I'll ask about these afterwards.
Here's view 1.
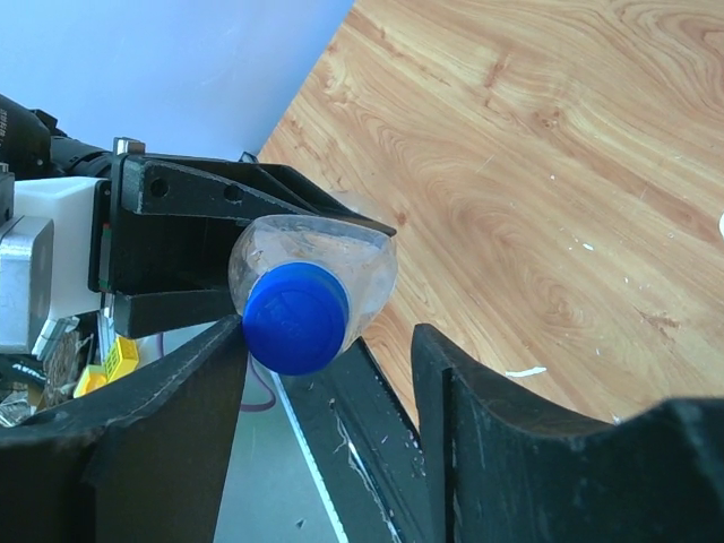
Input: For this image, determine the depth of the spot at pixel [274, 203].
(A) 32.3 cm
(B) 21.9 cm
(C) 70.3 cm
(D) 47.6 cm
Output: B
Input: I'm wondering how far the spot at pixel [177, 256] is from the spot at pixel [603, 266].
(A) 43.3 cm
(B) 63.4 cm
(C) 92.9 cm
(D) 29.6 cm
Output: D
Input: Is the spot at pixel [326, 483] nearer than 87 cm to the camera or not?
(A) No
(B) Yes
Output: B
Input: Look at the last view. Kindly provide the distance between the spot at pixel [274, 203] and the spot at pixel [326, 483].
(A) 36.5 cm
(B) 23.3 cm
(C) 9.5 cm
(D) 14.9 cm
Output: A
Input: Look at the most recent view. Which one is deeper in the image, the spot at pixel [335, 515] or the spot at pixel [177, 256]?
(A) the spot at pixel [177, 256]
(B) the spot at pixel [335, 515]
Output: B
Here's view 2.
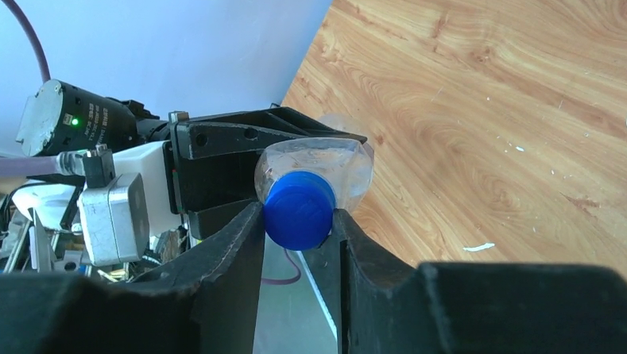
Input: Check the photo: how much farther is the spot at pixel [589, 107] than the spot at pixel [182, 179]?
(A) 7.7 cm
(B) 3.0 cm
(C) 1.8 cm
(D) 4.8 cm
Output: A
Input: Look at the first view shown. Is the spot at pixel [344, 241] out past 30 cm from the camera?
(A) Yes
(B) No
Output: B
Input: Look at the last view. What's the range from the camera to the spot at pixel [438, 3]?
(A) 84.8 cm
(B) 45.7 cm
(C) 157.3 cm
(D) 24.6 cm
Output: B
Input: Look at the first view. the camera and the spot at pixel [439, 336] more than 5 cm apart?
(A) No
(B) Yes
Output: B
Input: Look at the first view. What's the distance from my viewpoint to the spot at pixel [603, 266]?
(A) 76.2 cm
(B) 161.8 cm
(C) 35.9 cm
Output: C
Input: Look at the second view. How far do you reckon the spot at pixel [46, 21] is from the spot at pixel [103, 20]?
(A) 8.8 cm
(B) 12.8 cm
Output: A
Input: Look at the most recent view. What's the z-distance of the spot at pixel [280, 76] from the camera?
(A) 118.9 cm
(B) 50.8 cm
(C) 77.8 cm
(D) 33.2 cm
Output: C
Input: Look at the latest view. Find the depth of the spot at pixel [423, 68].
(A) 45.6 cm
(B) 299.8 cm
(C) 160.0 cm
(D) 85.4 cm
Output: A
